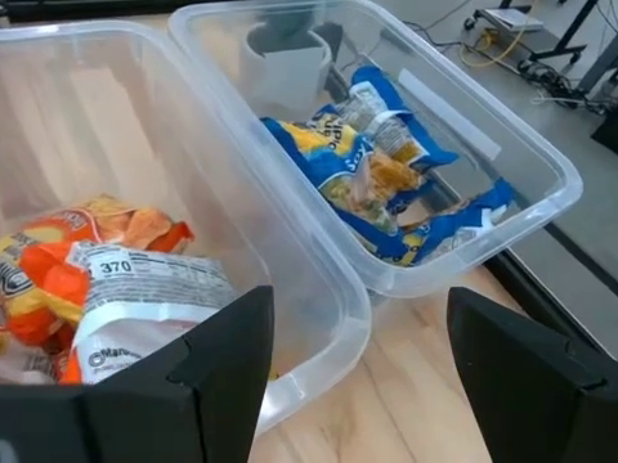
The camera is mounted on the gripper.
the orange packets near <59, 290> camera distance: 19 centimeters
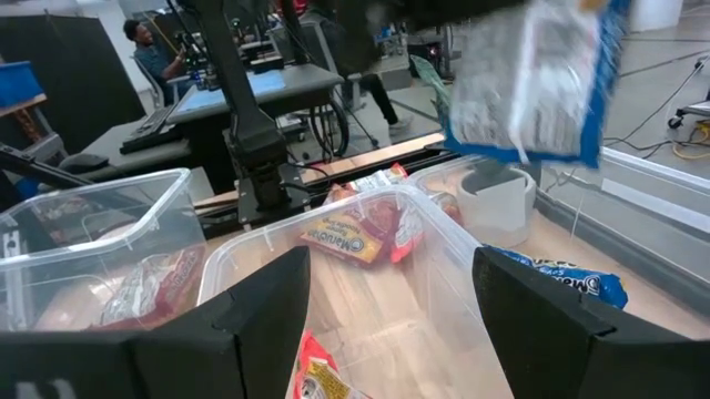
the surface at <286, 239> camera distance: 32 centimeters
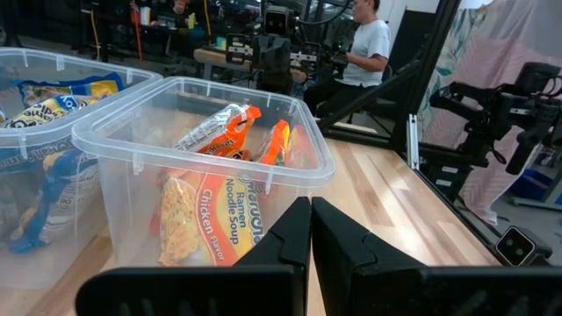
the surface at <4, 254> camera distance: 25 centimeters
